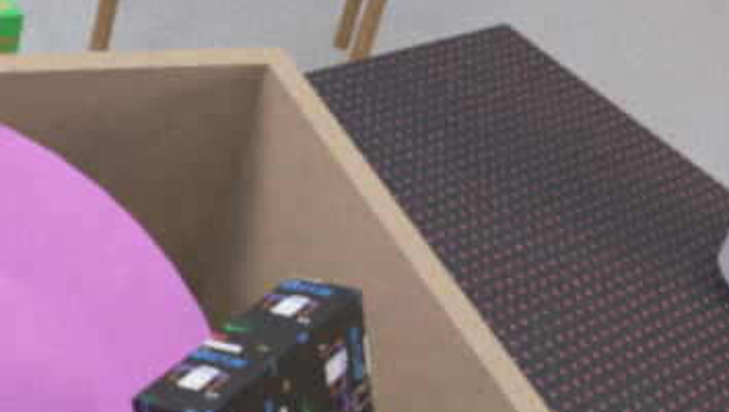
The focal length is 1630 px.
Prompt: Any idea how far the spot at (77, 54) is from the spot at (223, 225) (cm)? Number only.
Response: 12.1

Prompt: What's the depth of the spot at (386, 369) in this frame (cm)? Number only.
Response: 63.5

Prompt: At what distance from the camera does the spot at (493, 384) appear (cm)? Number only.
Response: 57.3

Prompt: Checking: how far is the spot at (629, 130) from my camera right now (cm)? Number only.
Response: 109.0

